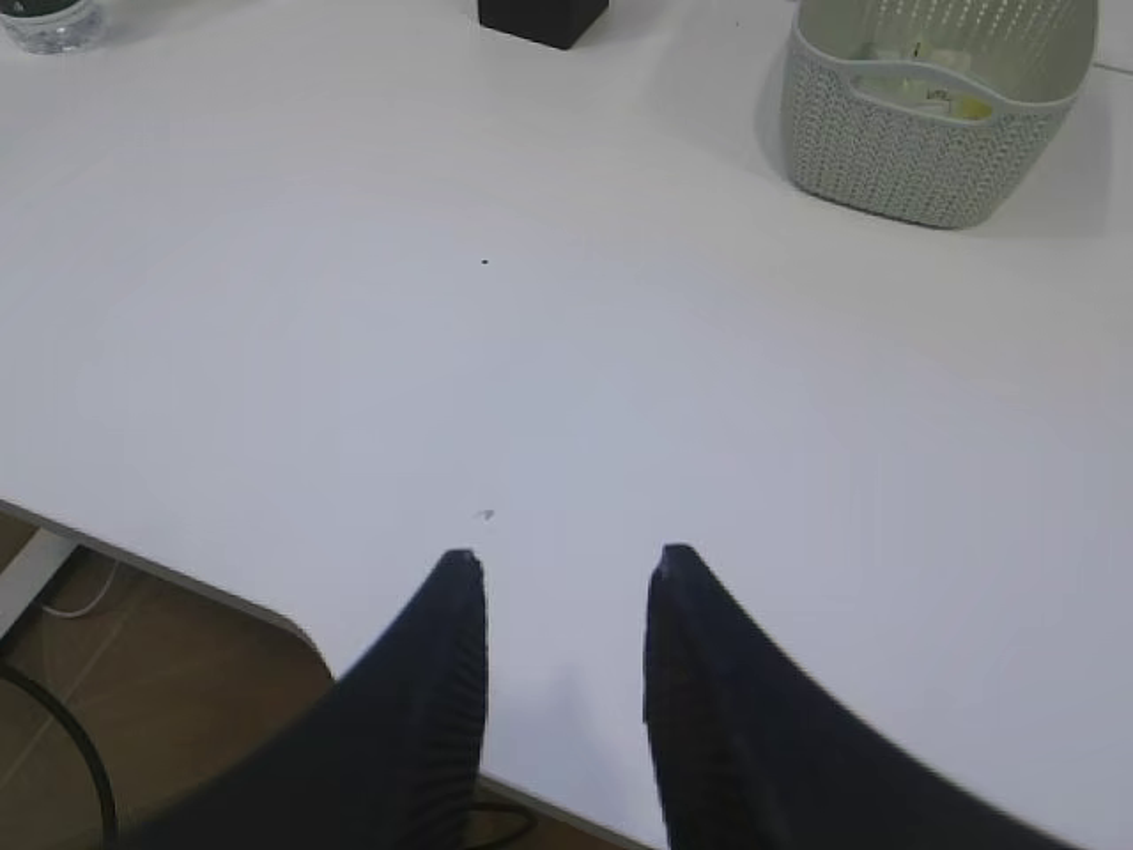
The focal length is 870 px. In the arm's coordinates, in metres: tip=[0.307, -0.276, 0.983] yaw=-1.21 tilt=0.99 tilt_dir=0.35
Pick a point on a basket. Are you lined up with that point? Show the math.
Basket: at (923, 105)
Going straight down, the gripper lands at: (540, 797)
Error right in the picture: about 0.192 m
Error up in the picture: about 0.312 m
Picture right, in the arm's axes = (cos(yaw), sin(yaw)) = (cos(-1.21), sin(-1.21)) = (0.353, -0.936)
Picture up, in the arm's axes = (-sin(yaw), cos(yaw)) = (0.936, 0.353)
Move = error right * picture right + error up * picture up = 0.192 * (0.353, -0.936) + 0.312 * (0.936, 0.353) = (0.360, -0.070) m
Target = tip + move = (0.307, -0.276) + (0.360, -0.070) = (0.667, -0.346) m
Distance to move = sqrt(0.360^2 + (-0.070)^2) = 0.367 m
Lined up (within 0.02 m)? 0.367 >= 0.02, so no
